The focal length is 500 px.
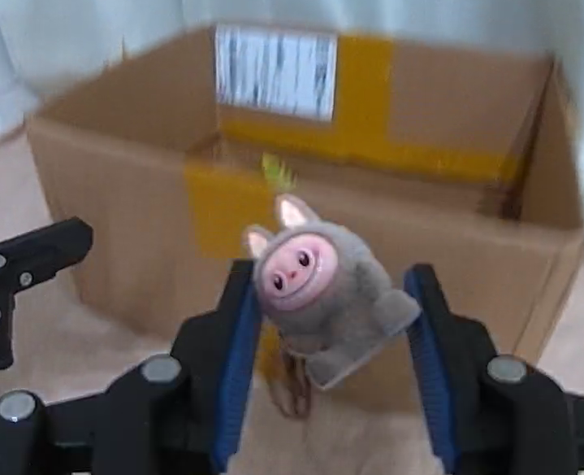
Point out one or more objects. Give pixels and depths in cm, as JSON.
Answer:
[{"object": "plush keychain", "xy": [324, 293], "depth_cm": 10.6}, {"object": "box", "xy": [331, 164], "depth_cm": 49.4}]

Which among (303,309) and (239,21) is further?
(239,21)

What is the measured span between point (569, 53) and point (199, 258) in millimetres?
300

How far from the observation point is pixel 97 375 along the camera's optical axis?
0.338 meters

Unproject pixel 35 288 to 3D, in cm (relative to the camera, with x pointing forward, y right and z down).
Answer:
(40.3, -22.9, 5.3)

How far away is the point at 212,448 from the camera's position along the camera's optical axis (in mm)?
72

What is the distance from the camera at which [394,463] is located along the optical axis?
283 mm

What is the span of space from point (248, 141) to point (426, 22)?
0.223 metres

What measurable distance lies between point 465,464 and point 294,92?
1.432 ft

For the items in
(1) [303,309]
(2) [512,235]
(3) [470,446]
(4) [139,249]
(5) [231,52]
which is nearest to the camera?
(3) [470,446]

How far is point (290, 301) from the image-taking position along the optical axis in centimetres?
10.7

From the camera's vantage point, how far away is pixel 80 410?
0.260ft

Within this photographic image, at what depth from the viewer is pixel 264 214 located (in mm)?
237

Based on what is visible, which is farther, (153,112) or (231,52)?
(231,52)

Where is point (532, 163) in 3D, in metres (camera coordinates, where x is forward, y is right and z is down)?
(0.406, 0.215, -0.061)

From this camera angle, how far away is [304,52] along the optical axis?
1.449ft

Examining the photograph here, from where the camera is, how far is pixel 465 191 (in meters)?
0.452

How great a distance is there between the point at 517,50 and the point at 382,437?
0.326m
